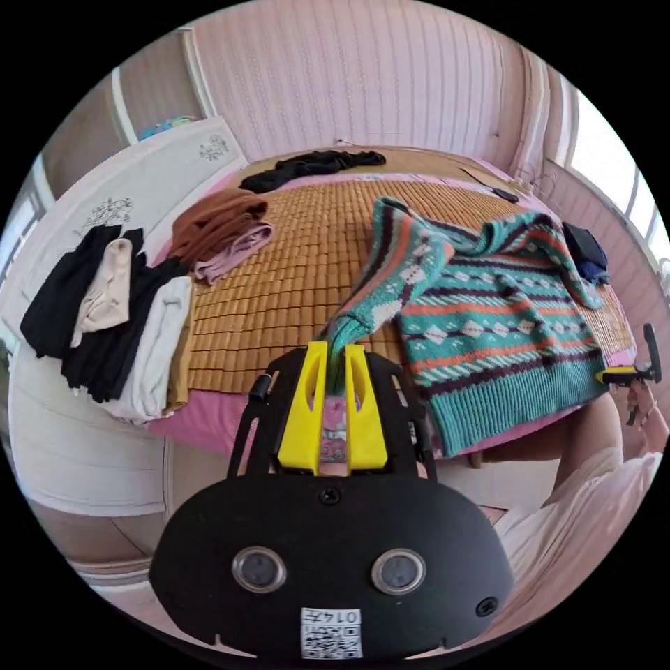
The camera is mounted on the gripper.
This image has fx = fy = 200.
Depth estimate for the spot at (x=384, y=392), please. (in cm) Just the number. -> 8.7
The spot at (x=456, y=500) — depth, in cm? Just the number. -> 4.1
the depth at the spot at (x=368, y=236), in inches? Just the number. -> 15.6
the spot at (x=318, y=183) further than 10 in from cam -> Yes.
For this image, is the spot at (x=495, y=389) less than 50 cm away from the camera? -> Yes.
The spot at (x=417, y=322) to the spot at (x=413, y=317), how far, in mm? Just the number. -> 10
